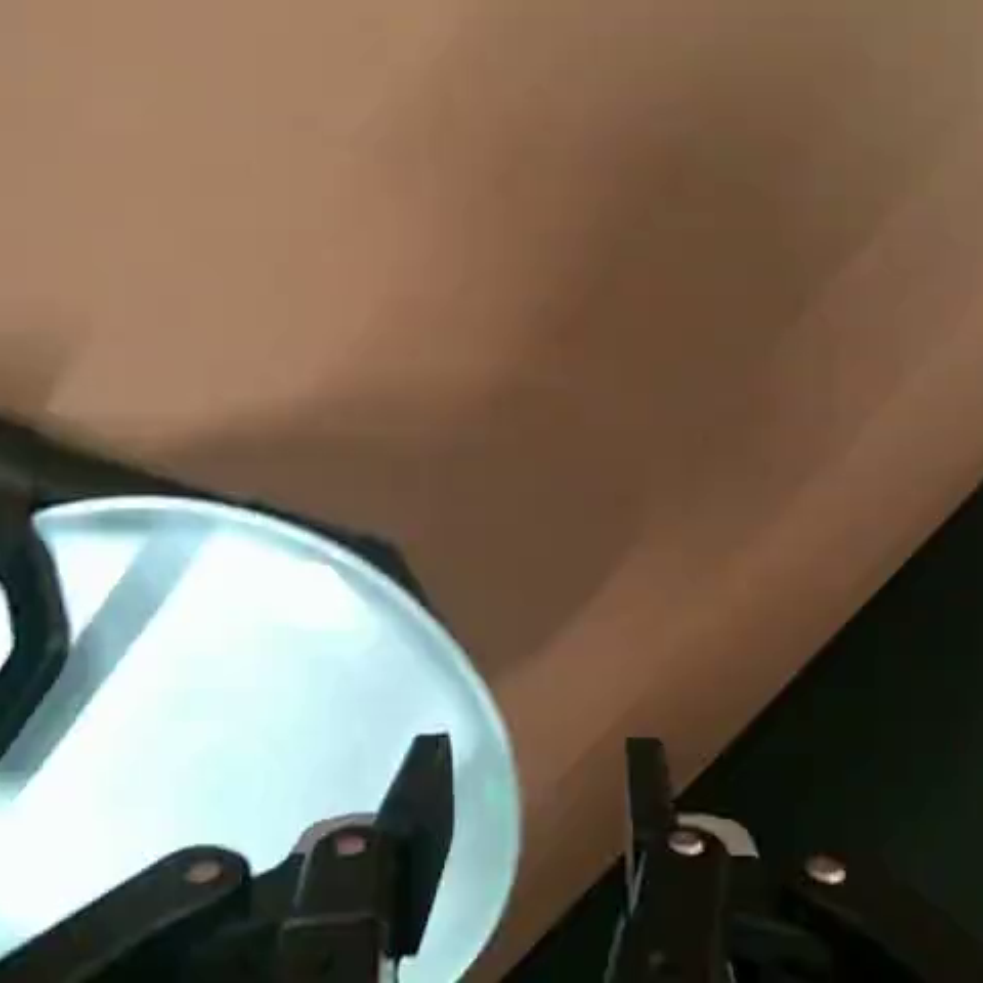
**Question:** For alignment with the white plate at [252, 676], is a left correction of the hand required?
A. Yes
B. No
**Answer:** A

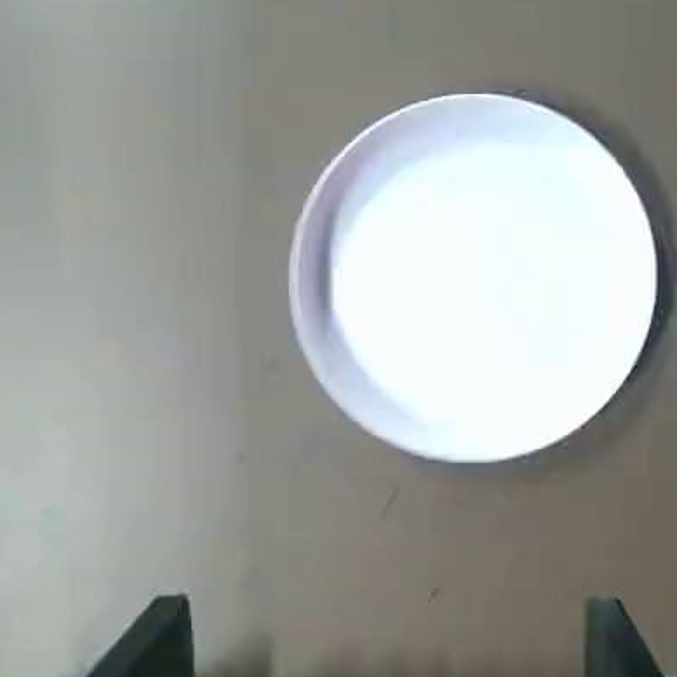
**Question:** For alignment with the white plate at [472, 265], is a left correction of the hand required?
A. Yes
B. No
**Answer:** B

